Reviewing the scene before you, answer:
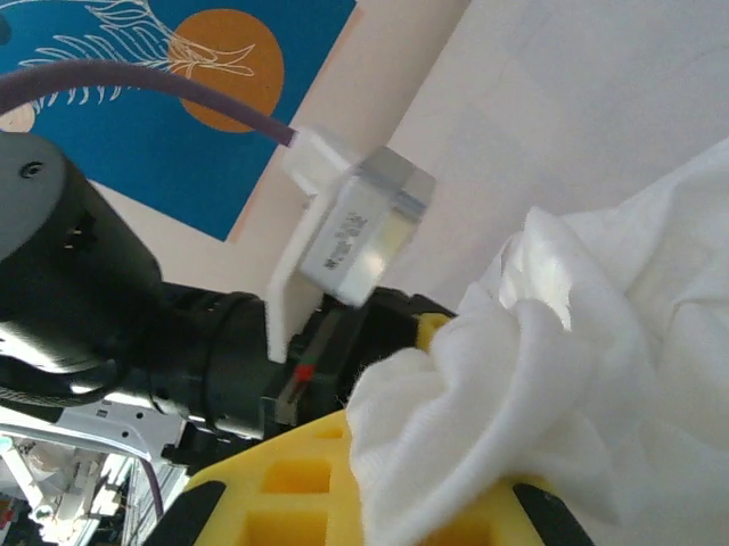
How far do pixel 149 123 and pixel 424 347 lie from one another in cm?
57.7

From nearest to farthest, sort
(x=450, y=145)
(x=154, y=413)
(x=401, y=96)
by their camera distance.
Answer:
(x=154, y=413) → (x=450, y=145) → (x=401, y=96)

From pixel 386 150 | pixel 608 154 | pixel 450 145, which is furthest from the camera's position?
pixel 450 145

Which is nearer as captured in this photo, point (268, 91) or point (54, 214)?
point (54, 214)

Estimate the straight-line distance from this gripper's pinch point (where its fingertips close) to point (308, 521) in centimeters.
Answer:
3.6

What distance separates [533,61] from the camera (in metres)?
0.46

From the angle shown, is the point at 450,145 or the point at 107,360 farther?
the point at 450,145

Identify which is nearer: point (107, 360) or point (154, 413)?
point (107, 360)

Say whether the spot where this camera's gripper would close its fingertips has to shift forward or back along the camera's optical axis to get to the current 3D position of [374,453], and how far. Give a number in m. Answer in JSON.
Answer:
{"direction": "back", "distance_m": 0.026}

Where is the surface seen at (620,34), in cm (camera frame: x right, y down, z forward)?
(22.0, -20.3, 37.7)

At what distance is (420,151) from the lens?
577mm

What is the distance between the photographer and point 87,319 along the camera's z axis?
0.466 feet

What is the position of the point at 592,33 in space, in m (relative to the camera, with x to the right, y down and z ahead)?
(0.211, -0.220, 0.405)

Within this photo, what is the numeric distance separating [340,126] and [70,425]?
0.53 meters

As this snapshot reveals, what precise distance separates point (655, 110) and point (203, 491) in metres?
0.38

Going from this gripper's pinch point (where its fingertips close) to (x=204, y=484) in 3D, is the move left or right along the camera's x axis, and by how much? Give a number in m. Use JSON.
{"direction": "left", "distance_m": 0.024}

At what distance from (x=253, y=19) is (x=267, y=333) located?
584 mm

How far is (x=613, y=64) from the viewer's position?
36.9cm

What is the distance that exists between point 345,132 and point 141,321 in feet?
1.94

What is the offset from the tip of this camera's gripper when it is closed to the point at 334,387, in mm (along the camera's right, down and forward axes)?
(-10, 3, 51)

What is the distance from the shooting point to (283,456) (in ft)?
0.24

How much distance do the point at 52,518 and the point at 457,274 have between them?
4.138ft

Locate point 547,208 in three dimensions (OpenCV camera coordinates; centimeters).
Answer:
(15.0, -5.2, 36.2)

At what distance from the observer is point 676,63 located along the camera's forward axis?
1.053 feet

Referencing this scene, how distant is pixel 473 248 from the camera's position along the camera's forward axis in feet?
1.37

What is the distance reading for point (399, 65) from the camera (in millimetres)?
699

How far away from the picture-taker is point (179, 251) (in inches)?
26.39
